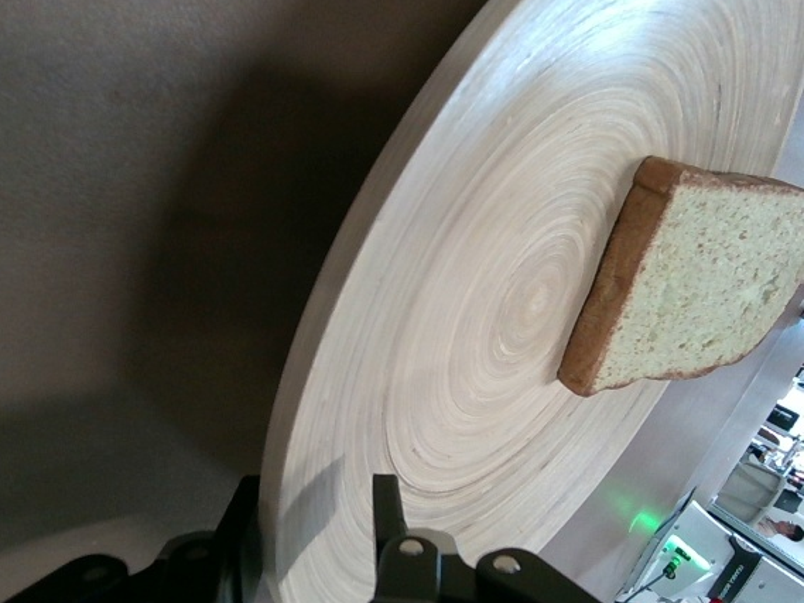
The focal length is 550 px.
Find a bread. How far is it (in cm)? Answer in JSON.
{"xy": [691, 280], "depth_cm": 25.7}
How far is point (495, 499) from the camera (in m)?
0.268
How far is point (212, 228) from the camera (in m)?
0.130
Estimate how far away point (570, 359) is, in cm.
26.8
